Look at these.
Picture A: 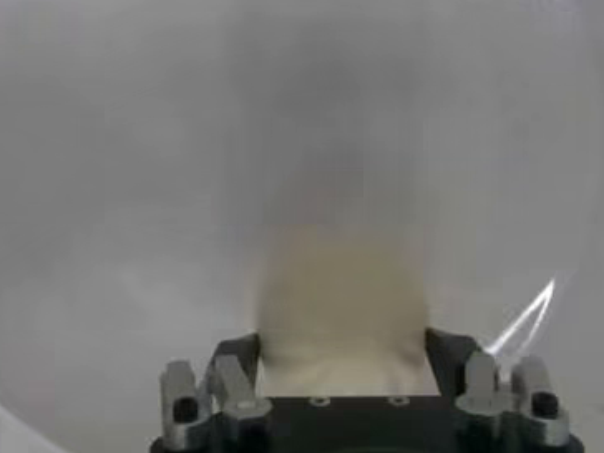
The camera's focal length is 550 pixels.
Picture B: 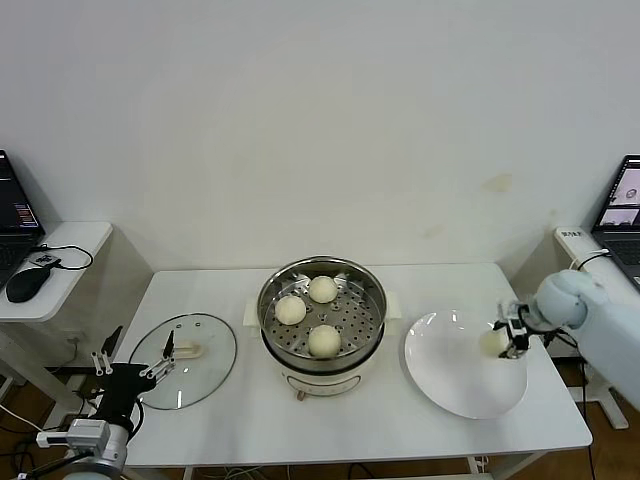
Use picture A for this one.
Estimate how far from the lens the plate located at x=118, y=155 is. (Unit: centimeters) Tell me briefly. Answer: I'd estimate 23.2 cm.
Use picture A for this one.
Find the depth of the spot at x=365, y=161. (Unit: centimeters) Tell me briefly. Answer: Roughly 25.8 cm from the viewpoint.
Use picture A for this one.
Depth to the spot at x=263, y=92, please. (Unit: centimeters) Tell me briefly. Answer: Estimated at 24.4 cm.
